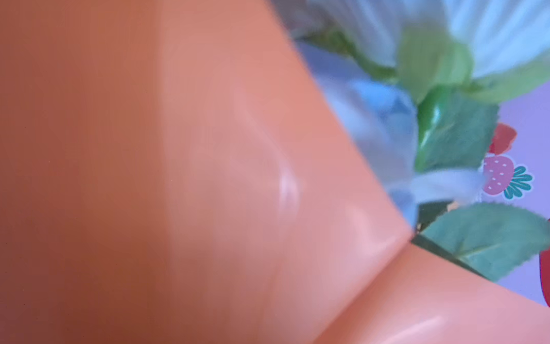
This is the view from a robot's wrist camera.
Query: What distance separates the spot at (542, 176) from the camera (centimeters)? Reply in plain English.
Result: The estimated depth of the spot at (542, 176) from the camera is 56.3 centimeters.
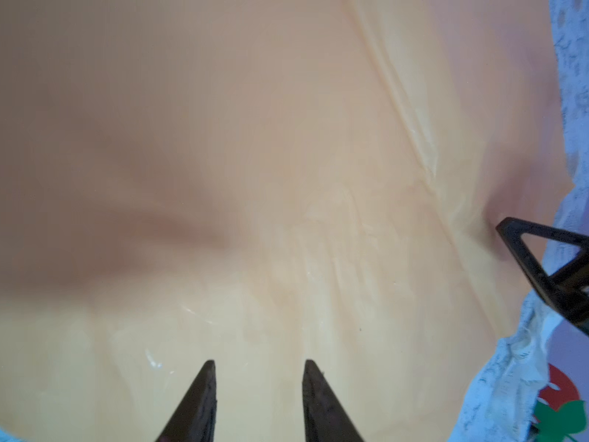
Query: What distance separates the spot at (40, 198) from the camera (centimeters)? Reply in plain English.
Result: The estimated depth of the spot at (40, 198) from the camera is 9.0 centimeters.
